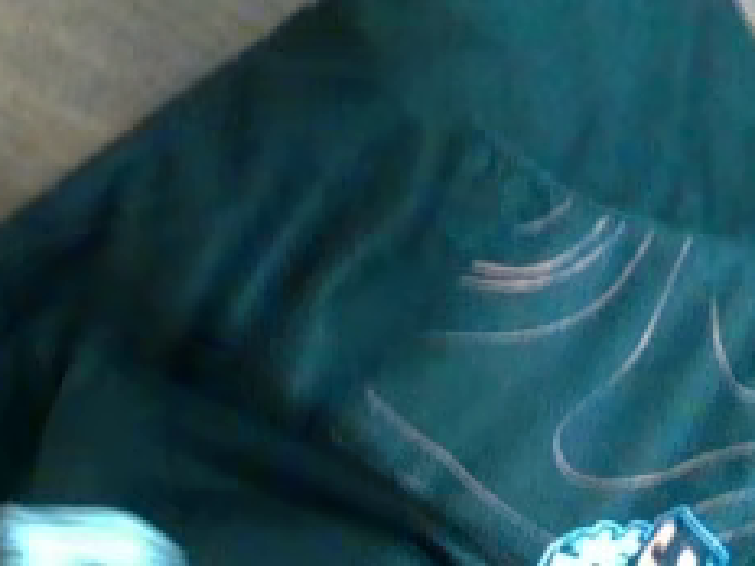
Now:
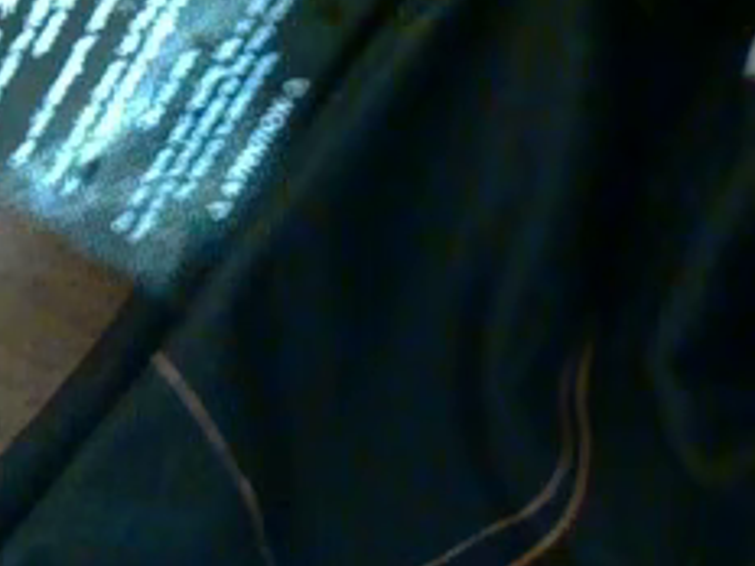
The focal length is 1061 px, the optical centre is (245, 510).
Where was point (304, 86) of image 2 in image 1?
out of view
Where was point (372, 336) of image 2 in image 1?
out of view
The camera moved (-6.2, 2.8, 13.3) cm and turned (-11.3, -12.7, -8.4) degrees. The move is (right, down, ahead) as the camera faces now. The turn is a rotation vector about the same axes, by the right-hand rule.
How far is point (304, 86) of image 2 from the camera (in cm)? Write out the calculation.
Match in image 1: out of view, so can't triangulate
Depth by eye ~ 8.9 cm
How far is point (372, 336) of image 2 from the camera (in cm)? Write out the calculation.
Match in image 1: out of view, so can't triangulate
Depth by eye ~ 9.7 cm
